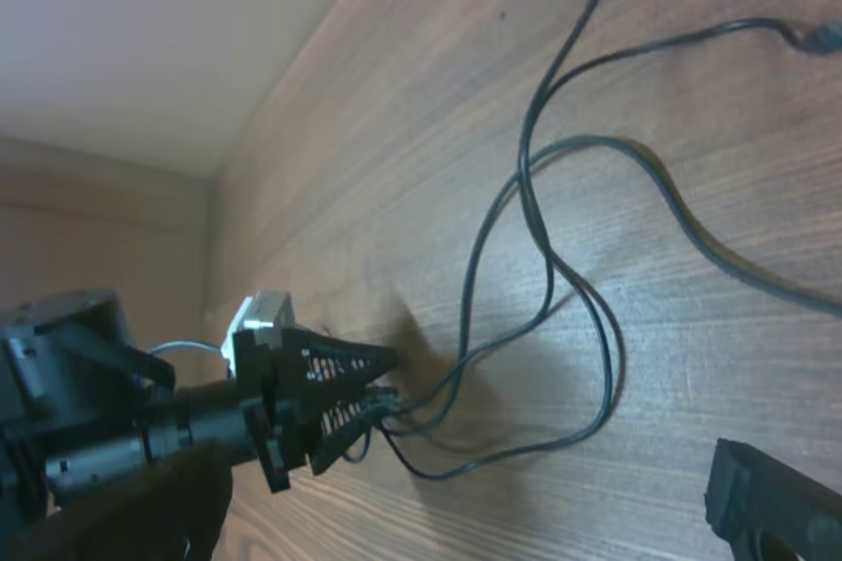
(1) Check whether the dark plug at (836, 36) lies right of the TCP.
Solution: Yes
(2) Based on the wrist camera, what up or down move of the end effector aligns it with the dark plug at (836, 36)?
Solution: Up: 76 mm
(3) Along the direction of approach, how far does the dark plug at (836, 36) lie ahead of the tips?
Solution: 132 mm
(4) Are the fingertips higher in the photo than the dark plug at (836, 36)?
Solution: No
